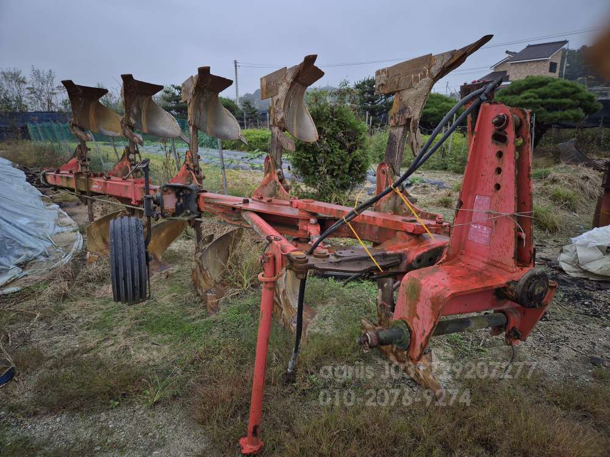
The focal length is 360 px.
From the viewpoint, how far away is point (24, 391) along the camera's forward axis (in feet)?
9.00

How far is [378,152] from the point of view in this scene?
13883 mm

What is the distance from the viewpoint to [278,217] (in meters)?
3.08

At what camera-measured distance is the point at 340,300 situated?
13.6 feet

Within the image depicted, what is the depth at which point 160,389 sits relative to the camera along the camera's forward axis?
269 cm

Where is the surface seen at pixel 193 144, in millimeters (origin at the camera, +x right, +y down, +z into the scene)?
(-1295, -975, 4133)

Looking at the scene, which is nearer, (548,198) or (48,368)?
(48,368)

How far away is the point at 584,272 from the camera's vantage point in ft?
15.4

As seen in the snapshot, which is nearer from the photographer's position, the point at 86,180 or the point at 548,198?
the point at 86,180

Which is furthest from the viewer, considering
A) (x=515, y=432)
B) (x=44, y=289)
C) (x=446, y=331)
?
(x=44, y=289)

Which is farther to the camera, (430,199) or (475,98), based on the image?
(430,199)

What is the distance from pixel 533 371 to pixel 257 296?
280cm

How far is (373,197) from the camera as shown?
74.1 inches

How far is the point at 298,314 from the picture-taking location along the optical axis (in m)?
2.56

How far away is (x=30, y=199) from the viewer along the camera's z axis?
7.20 metres

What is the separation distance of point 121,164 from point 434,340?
4.59 m

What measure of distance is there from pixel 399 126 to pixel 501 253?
1.17 metres

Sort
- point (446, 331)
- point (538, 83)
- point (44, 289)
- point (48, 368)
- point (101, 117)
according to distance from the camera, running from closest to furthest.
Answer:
point (446, 331), point (48, 368), point (44, 289), point (101, 117), point (538, 83)

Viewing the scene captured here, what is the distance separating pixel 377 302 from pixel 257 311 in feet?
4.58

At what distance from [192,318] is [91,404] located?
1.31 meters

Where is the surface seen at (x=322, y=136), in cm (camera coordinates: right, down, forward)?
(34, -175, 679)

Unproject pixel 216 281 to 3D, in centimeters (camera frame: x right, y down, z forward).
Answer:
(-109, 66, 438)

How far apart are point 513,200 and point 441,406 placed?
1.65m
